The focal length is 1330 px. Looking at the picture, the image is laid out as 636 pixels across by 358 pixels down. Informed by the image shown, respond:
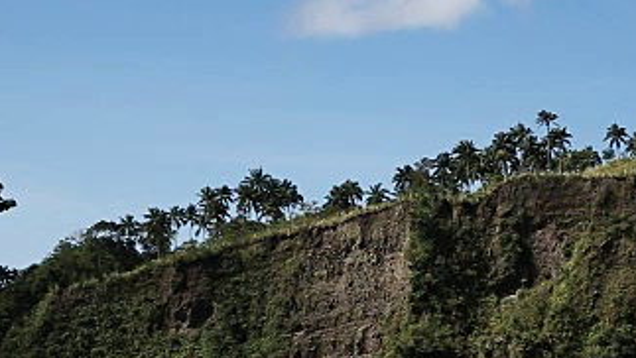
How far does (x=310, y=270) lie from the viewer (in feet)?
206

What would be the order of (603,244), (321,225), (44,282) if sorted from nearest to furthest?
1. (603,244)
2. (321,225)
3. (44,282)

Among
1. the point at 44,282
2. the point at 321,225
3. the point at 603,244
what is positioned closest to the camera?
the point at 603,244

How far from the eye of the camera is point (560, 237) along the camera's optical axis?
54475 millimetres

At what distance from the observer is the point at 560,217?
54.9 metres

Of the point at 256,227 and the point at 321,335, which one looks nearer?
the point at 321,335

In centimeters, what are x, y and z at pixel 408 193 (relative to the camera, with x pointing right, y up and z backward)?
(419, -68, -6161)

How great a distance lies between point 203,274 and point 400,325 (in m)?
13.4

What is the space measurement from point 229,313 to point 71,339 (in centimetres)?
985

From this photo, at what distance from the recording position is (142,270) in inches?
2705

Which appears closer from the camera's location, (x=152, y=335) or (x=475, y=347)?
(x=475, y=347)

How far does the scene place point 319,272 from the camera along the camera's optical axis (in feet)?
204

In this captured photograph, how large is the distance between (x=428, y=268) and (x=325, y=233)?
7.34 metres

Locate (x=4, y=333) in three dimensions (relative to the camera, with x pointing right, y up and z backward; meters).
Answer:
(-17.03, -8.41, -72.25)

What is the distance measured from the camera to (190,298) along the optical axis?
66414 mm

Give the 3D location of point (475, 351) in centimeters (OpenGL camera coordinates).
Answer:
(640, -700, -5402)

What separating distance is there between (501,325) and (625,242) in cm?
604

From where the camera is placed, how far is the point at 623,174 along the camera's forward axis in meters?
53.4

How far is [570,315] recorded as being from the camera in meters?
51.3

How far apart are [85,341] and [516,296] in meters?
25.1

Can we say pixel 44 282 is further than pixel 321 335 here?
Yes

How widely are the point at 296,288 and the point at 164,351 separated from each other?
791 cm

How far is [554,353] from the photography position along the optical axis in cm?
5050
